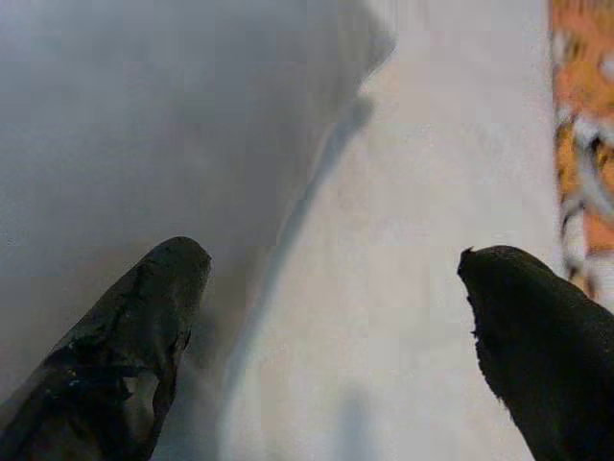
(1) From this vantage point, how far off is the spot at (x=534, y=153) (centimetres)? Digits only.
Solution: 42.3
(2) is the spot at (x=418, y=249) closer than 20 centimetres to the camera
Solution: No.
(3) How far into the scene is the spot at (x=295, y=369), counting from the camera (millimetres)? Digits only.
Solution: 245
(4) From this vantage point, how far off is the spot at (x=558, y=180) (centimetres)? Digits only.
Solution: 39.8
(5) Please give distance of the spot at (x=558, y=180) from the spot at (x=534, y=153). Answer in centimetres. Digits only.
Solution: 4.2
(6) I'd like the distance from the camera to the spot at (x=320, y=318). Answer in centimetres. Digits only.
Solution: 26.7
